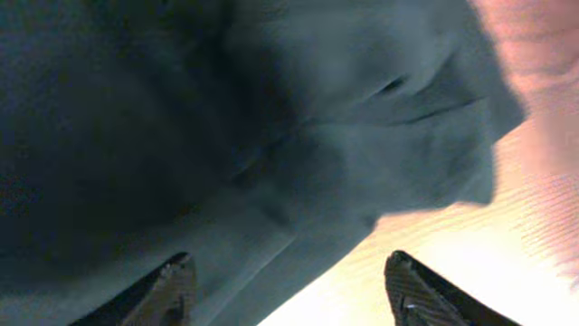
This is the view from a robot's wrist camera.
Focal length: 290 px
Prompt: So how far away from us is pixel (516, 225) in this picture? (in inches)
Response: 9.7 in.

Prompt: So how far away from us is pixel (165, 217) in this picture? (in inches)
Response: 5.5 in.

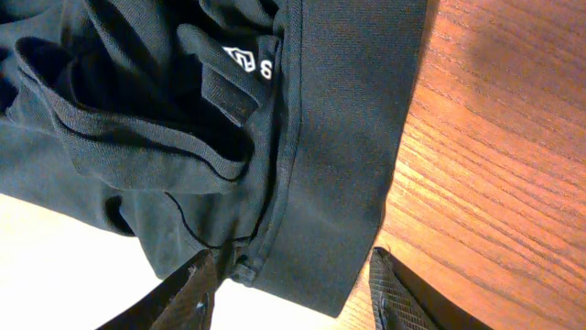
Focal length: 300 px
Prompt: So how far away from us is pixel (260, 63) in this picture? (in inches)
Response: 6.0 in.

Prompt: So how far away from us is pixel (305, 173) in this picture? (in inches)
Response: 6.9 in.

